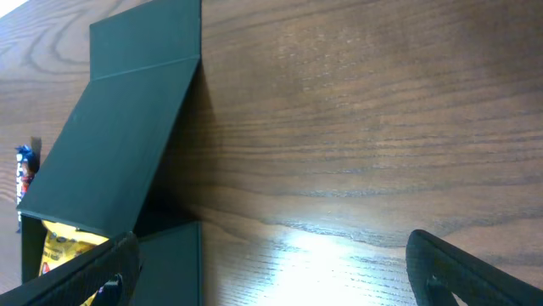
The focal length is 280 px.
the lid seen at 87,191 forward distance from tips along the approach axis - 14.8 centimetres
the lid seen at 87,191 lateral offset from jaws - 17.3 centimetres to the left
